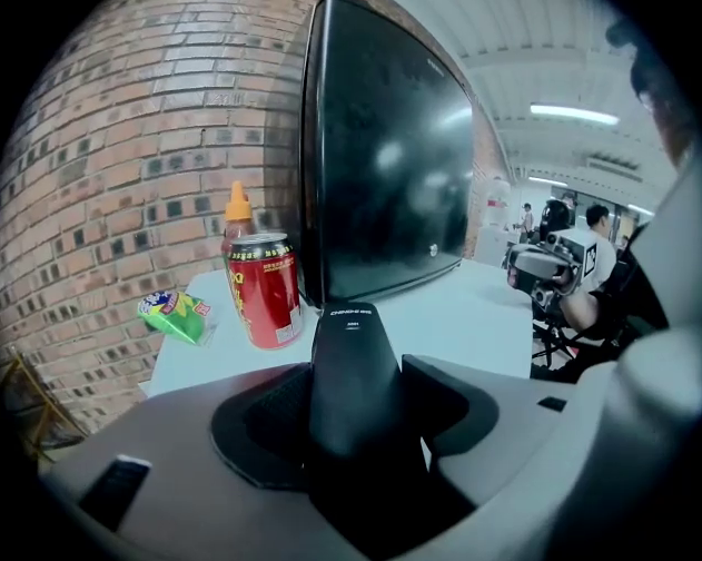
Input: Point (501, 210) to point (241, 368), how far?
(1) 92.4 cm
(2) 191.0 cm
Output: 2
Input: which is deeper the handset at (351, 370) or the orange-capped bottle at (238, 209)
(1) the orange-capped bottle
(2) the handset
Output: 1
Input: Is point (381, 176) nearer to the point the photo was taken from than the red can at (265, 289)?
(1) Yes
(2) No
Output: 2
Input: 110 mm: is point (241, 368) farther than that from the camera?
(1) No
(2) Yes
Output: 2
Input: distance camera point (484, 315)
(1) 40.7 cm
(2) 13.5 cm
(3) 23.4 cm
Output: 3
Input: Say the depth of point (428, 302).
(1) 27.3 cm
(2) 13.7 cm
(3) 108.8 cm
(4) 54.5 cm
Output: 1
